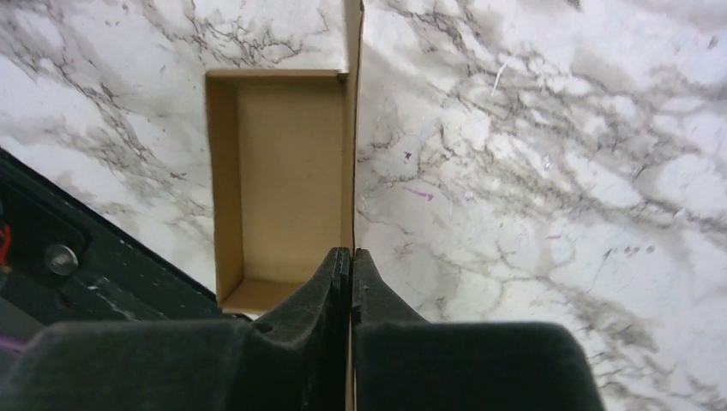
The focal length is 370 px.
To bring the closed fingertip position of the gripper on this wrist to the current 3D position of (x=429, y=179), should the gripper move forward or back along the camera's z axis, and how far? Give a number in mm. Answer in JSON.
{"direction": "forward", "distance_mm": 163}

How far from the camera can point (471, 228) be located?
12.61 inches

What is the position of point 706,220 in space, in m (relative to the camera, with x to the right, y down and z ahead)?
(0.286, 0.011, 0.308)

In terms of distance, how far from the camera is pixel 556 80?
29.0 cm

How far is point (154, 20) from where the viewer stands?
294 mm

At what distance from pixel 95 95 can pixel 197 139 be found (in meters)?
0.09

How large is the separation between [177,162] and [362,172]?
0.16m

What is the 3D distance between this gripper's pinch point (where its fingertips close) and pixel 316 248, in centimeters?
18.5

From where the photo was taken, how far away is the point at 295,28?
11.43 inches

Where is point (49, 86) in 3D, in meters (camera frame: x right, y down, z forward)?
(-0.267, -0.102, 0.311)

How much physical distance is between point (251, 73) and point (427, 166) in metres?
0.15

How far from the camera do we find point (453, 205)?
316 millimetres

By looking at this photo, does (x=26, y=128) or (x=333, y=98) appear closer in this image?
(x=333, y=98)

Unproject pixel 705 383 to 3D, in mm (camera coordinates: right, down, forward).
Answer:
(316, 163, 343)

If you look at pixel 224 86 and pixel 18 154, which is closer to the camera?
pixel 224 86

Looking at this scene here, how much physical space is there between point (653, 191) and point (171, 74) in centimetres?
40.9

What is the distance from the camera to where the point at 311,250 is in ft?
1.08

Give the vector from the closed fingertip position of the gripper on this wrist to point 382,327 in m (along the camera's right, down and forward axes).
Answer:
(0.007, -0.008, -0.116)

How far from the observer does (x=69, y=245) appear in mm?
339

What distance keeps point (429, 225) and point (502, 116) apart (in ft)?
0.35

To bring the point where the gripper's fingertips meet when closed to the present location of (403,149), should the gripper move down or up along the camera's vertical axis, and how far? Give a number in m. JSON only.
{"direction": "up", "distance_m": 0.067}

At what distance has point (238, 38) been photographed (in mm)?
294

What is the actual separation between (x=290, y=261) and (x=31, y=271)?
9.80 inches

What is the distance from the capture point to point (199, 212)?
12.98 inches
